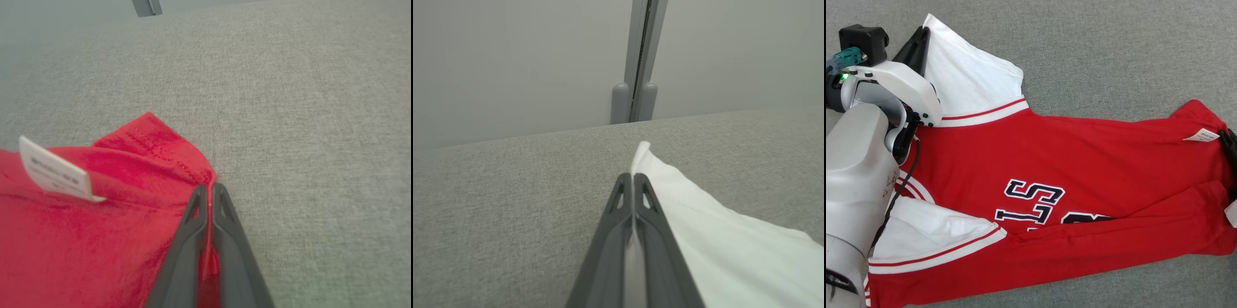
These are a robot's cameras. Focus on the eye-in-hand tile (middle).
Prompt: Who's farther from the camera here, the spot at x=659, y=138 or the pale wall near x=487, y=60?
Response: The pale wall near x=487, y=60

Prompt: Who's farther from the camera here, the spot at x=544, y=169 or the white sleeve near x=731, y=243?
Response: The spot at x=544, y=169

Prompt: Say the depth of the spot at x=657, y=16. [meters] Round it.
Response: ~0.43 m

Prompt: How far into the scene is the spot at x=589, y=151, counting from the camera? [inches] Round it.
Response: ~7 in

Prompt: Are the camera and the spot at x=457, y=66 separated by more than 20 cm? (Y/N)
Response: Y

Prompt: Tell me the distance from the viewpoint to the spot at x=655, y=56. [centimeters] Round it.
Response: ~50 cm

